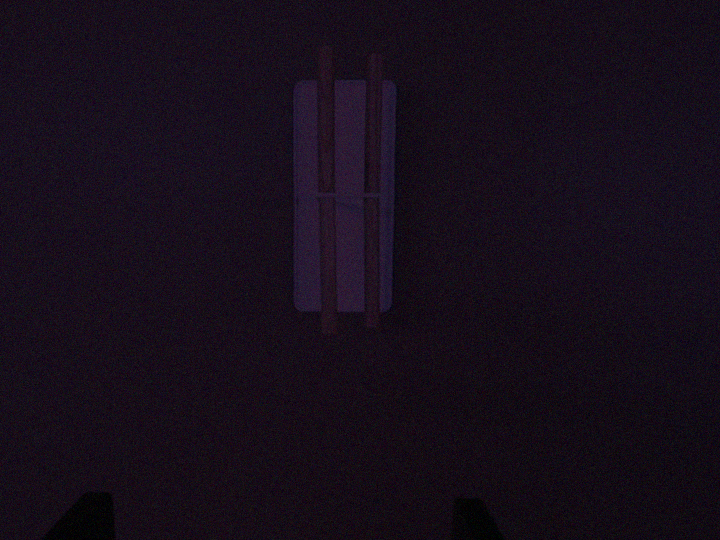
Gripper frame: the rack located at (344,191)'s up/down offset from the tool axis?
Up 14.4 centimeters
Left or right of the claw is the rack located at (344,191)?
Right
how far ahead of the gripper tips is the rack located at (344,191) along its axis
38.9 centimeters
